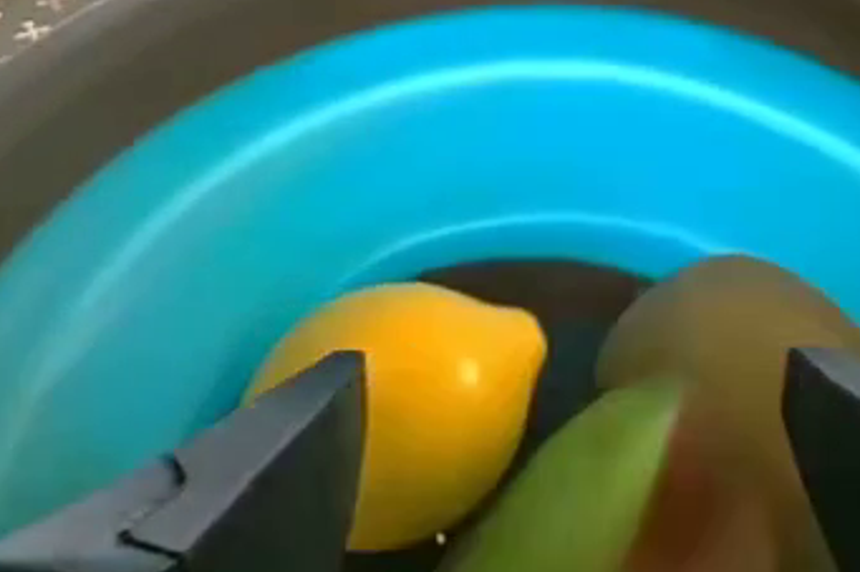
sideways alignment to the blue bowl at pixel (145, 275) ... Left by 6 cm.
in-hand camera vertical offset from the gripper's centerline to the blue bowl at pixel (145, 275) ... Up by 1 cm.
